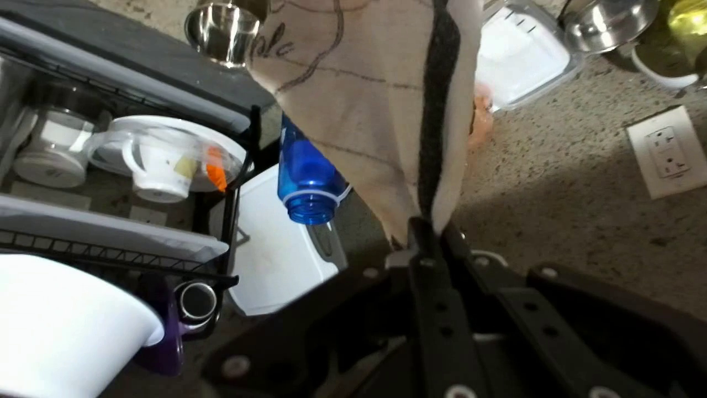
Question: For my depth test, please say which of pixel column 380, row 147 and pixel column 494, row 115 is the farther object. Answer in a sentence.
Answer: For pixel column 380, row 147 versus pixel column 494, row 115, the deeper object is pixel column 494, row 115.

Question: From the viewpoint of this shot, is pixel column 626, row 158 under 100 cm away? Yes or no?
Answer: Yes

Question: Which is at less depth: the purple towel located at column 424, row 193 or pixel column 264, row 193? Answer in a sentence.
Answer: This photo doesn't show any purple towel.

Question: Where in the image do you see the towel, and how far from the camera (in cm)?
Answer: column 381, row 105, 16.8 cm

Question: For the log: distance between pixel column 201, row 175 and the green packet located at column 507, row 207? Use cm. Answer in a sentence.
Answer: I can't find the green packet in this picture.

